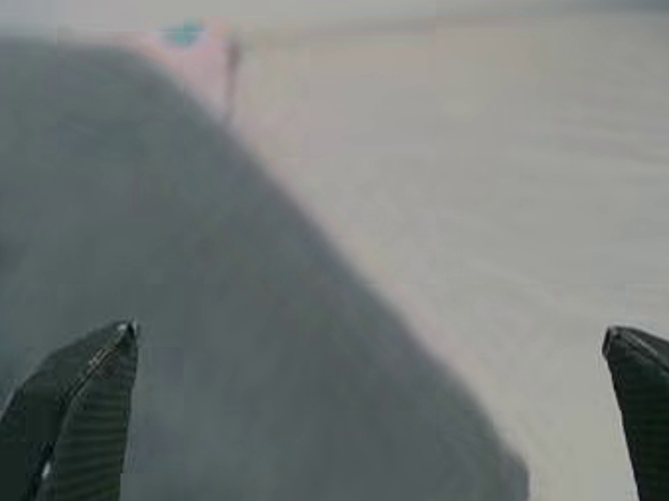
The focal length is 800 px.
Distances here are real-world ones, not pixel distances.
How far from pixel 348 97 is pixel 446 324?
1.171 feet

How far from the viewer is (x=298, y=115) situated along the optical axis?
86.1 centimetres

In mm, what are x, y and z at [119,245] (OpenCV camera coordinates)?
(-85, -2, 315)

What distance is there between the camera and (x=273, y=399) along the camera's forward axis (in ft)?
1.032

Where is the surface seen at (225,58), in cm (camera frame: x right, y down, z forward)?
(-10.2, -18.0, 75.3)

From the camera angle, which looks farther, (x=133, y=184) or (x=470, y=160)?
(x=470, y=160)

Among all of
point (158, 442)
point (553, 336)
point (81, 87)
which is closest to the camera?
point (158, 442)

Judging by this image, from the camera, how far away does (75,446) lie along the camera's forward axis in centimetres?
8.4

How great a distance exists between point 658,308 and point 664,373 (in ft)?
1.972

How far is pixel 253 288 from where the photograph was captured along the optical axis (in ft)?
1.114

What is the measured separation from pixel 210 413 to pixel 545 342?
1.247 ft

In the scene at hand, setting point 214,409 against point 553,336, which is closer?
point 214,409

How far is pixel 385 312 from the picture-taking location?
0.405m

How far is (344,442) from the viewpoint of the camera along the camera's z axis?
0.324m

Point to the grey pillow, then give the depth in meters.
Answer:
(170, 373), 0.300 meters

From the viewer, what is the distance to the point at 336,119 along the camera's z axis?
85.7 cm

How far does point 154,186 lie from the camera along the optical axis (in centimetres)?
34.6

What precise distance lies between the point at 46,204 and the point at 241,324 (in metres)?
0.090
